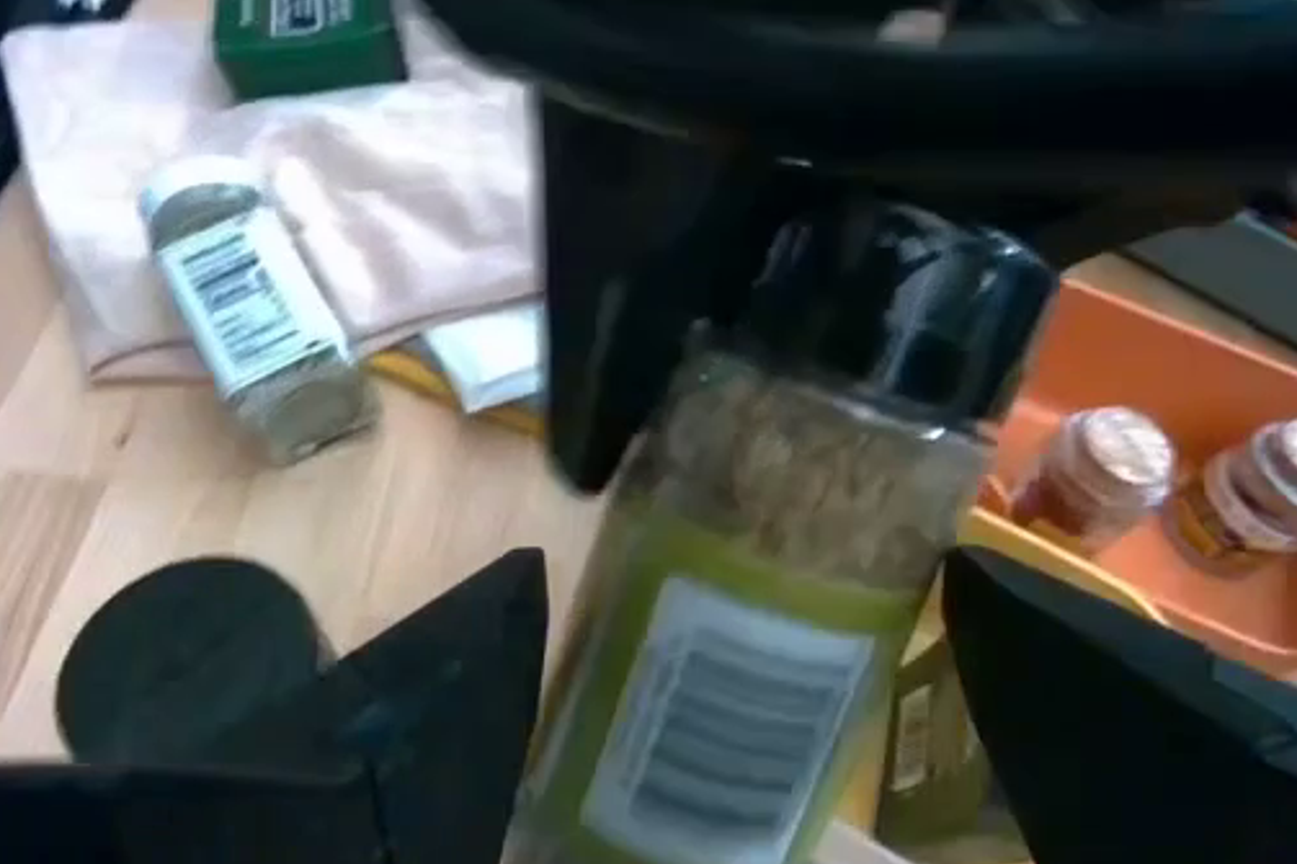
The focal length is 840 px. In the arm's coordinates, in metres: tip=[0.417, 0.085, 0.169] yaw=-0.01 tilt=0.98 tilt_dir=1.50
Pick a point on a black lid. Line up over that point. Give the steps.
Black lid: pixel (939, 310)
Going straight down, the gripper lands at: (746, 589)
Gap right in the image ≈ 0.014 m
Gap up in the image ≈ 0.013 m
Image right, in the arm's axes = (cos(yaw), sin(yaw)) = (cos(-0.01), sin(-0.01)) = (1.000, -0.010)
Image up, in the arm's axes = (-sin(yaw), cos(yaw)) = (0.010, 1.000)
Move = gap right · image right + gap up · image up = 0.014 · (1.000, -0.010) + 0.013 · (0.010, 1.000) = (0.014, 0.013) m
Goal = tip + move = (0.417, 0.085) + (0.014, 0.013) = (0.431, 0.098) m
Length of the move = √(0.014² + 0.013²) = 0.019 m
Already lined up (within 0.02 m)? 0.019 < 0.02, so yes
